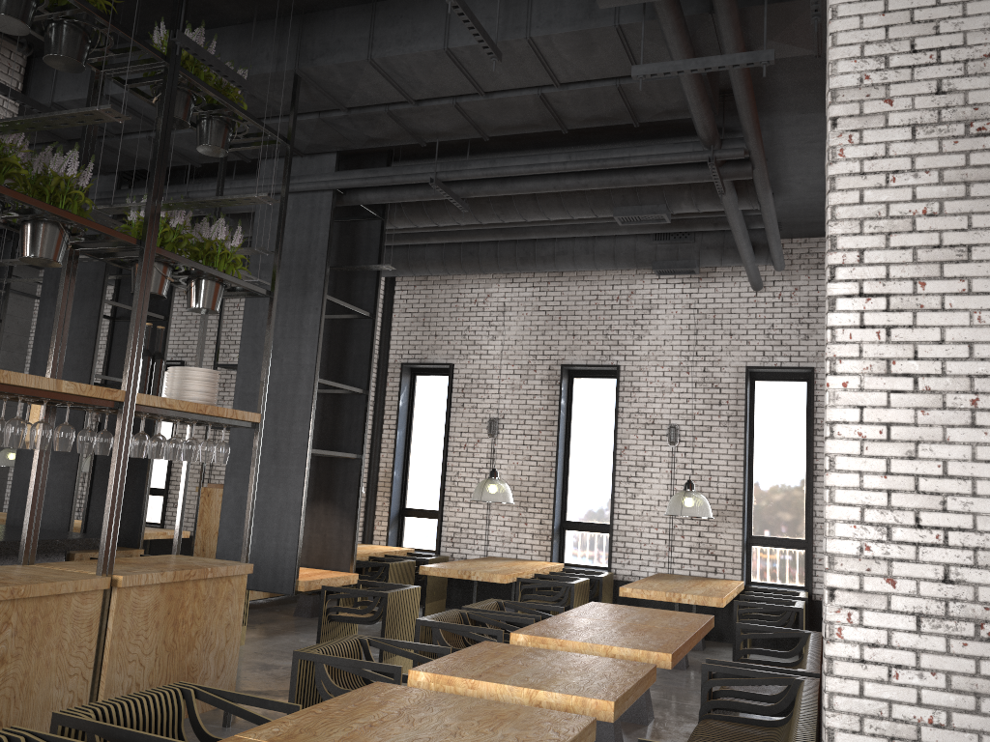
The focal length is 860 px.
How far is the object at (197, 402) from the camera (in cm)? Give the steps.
Edges: (182, 401), (215, 402)
Real span ≈ 22.1 cm
Span in the image = √((215 − 182)² + (402 − 401)²) = 33 px
Distance from the camera = focal length × real span ÷ span in the image = 860 × 22.1 ÷ 33 = 575.9 cm
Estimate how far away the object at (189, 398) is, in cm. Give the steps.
Edges: (162, 396), (217, 397)
Real span ≈ 36.4 cm
Span in the image = √((217 − 162)² + (397 − 396)²) = 55 px
Distance from the camera = focal length × real span ÷ span in the image = 860 × 36.4 ÷ 55 = 569.2 cm
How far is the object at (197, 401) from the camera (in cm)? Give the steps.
Edges: (163, 398), (215, 397)
Real span ≈ 34.5 cm
Span in the image = √((215 − 163)² + (398 − 397)²) = 52 px
Distance from the camera = focal length × real span ÷ span in the image = 860 × 34.5 ÷ 52 = 570.6 cm
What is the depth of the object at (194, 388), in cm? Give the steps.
Edges: (164, 390), (218, 388)
Real span ≈ 35.8 cm
Span in the image = √((218 − 164)² + (390 − 388)²) = 54 px
Distance from the camera = focal length × real span ÷ span in the image = 860 × 35.8 ÷ 54 = 570.1 cm
